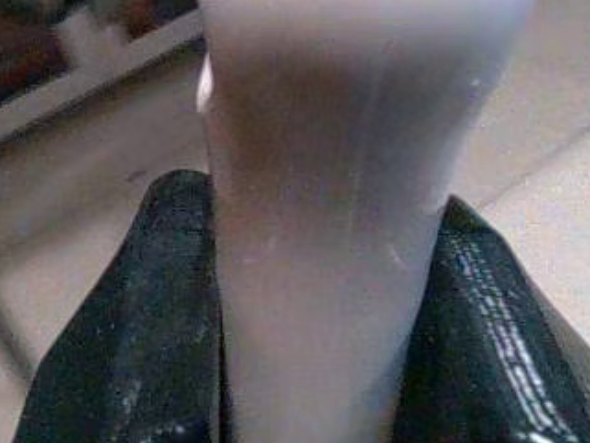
What's the range from the camera to the spot at (x=340, y=431)?
A) 0.077 m B) 0.045 m C) 0.221 m D) 0.130 m
A
What's the depth to the spot at (x=302, y=372)?
A) 0.019 m B) 0.030 m C) 0.071 m D) 0.046 m
C
What's the distance to the spot at (x=460, y=217) from the camera position?
A) 0.075 m B) 0.110 m
A
Looking at this photo, what's the depth of the spot at (x=495, y=48)?
A) 0.123 m B) 0.061 m
B
What's the z-distance of the spot at (x=239, y=263) from the camera?
A) 0.037 m B) 0.066 m
B
what is distance of the spot at (x=337, y=243) to the camera
A) 0.041 m B) 0.062 m
B
Along the viewing direction, how far away is the spot at (x=500, y=252)?
A) 0.073 m B) 0.150 m C) 0.309 m D) 0.637 m
A
